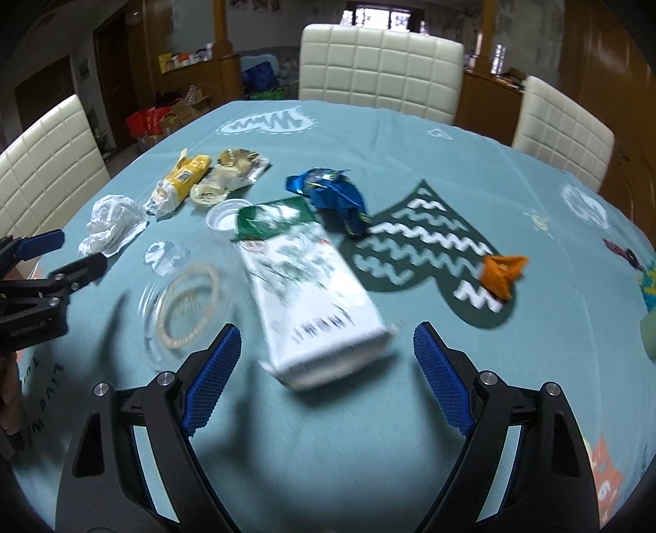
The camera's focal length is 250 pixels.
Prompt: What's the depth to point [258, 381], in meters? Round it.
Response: ~0.12 m

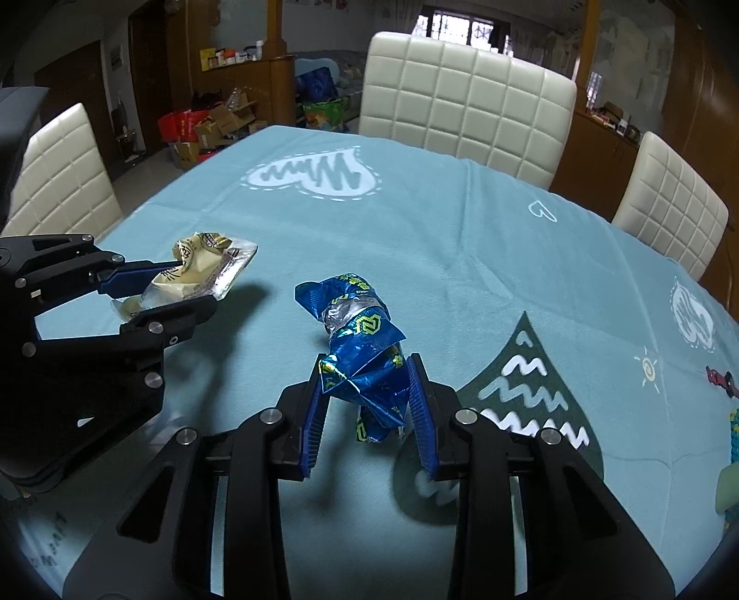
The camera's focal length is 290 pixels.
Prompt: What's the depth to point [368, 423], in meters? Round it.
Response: ~0.11 m

